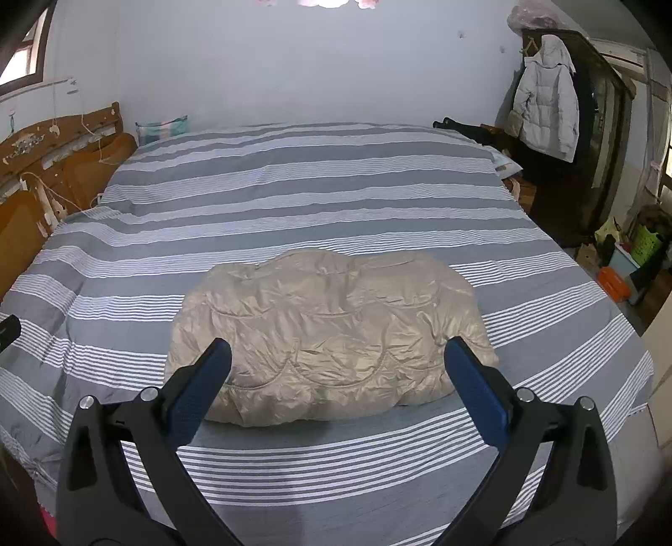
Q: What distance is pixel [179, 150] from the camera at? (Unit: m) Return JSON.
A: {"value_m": 1.03}
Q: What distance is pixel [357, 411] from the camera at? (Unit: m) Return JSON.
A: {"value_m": 0.29}
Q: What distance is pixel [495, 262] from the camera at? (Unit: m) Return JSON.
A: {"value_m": 0.66}
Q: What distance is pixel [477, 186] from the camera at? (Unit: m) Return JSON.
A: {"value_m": 1.03}
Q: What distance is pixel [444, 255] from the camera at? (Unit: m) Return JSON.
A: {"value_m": 0.66}
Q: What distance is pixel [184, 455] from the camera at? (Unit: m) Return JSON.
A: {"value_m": 0.25}
